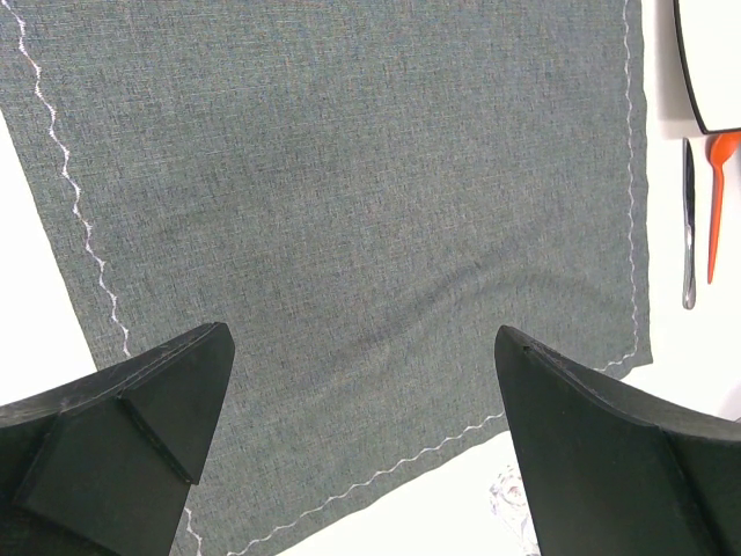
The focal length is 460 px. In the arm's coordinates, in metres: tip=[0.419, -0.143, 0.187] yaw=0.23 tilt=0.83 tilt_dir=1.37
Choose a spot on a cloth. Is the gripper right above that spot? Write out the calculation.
Cloth: pixel (368, 184)
Where the gripper would land: (264, 269)
Gap right in the image ~ 0.076 m
Gap up in the image ~ 0.059 m
Image right, in the arm's axes = (cos(yaw), sin(yaw)) = (cos(0.23), sin(0.23)) = (0.974, 0.228)
Image up, in the arm's axes = (-sin(yaw), cos(yaw)) = (-0.228, 0.974)
Move = gap right * image right + gap up * image up = 0.076 * (0.974, 0.228) + 0.059 * (-0.228, 0.974) = (0.061, 0.075) m
Target = tip + move = (0.419, -0.143) + (0.061, 0.075) = (0.480, -0.068) m
Length of the move = sqrt(0.061**2 + 0.075**2) = 0.097 m
Lined up (within 0.02 m)? 0.097 >= 0.02, so no
